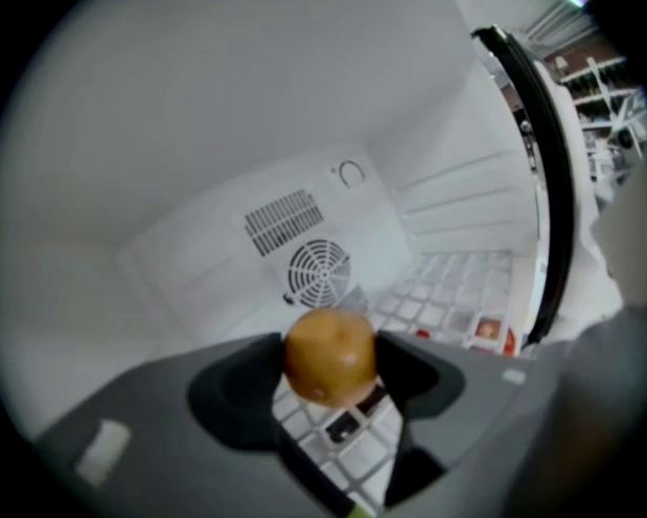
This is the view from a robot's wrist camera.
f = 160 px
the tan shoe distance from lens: not found
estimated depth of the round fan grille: 173 mm
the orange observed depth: 75 mm
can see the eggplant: no
